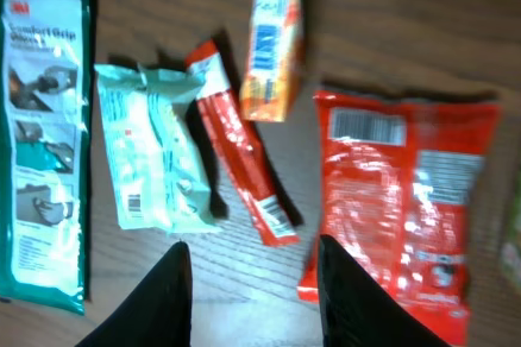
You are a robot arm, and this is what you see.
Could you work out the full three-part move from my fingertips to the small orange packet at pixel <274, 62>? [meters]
right: 0.02, then up: 0.02, then forward: 0.14
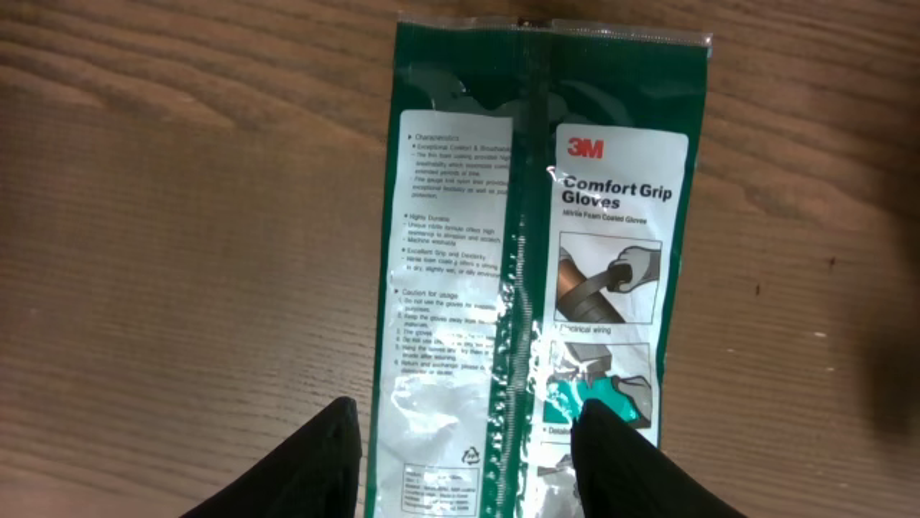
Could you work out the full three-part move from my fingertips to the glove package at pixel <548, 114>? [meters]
right: 0.04, then up: 0.04, then forward: 0.14
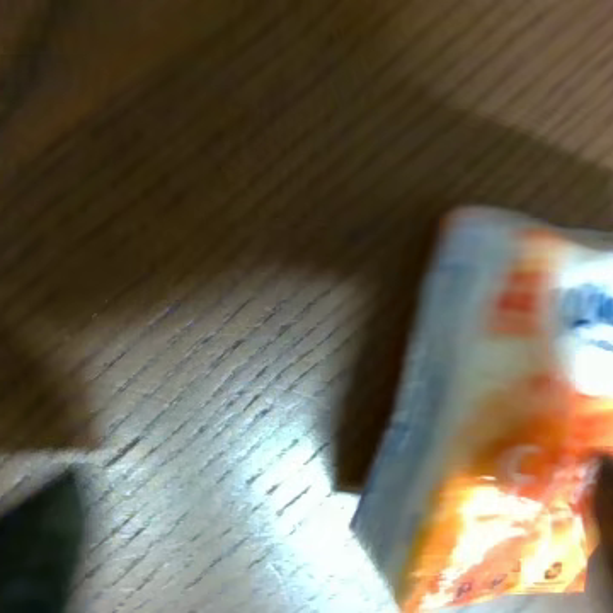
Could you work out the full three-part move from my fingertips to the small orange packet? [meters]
right: 0.04, then up: 0.03, then forward: 0.01
